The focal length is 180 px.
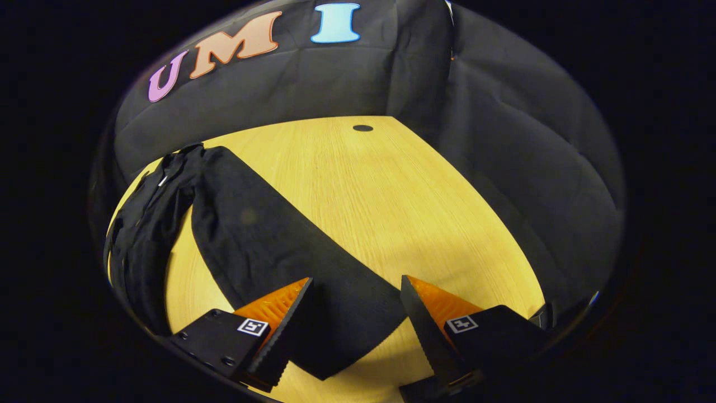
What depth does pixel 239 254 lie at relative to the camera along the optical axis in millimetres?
183

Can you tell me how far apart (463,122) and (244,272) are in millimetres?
878

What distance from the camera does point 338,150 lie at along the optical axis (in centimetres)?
37.2

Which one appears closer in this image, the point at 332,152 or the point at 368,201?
the point at 368,201

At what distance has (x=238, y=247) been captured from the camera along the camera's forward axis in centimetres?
18.9

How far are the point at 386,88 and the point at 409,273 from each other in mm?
700

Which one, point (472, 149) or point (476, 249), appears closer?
point (476, 249)

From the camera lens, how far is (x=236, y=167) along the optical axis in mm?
309

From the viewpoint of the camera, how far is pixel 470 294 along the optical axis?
16.1cm

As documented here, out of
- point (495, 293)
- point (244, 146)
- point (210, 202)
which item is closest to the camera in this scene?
point (495, 293)

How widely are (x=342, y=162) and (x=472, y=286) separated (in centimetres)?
31.2

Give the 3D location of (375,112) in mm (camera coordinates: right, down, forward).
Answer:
(82, -467, 599)

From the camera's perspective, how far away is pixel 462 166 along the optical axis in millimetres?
710

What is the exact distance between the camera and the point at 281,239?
20.3 centimetres

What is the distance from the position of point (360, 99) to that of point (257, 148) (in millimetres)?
426

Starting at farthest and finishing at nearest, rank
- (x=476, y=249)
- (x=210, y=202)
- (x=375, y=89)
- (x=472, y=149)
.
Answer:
(x=472, y=149), (x=375, y=89), (x=210, y=202), (x=476, y=249)

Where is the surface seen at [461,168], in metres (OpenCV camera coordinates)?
(0.495, -0.264, 0.720)

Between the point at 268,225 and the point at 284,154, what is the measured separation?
8.70 inches

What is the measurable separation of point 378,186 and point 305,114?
508 millimetres

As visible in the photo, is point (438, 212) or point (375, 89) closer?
point (438, 212)

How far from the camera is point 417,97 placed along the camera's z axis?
1.824 feet

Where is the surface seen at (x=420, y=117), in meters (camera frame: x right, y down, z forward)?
(0.286, -0.493, 0.646)

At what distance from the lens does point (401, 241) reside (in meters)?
0.211
